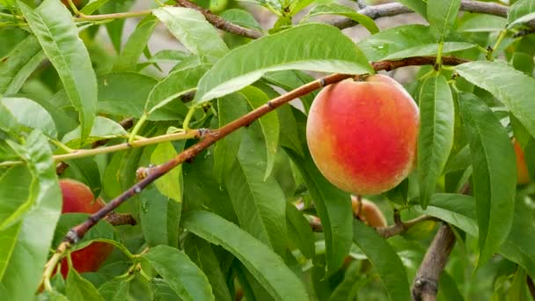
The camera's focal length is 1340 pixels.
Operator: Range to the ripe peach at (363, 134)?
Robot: ~818 millimeters
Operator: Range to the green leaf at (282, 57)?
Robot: ~787 millimeters
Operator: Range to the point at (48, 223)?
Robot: ~692 millimeters
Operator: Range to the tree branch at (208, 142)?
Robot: ~801 millimeters
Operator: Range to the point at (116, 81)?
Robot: ~939 millimeters
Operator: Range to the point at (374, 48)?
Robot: ~865 millimeters
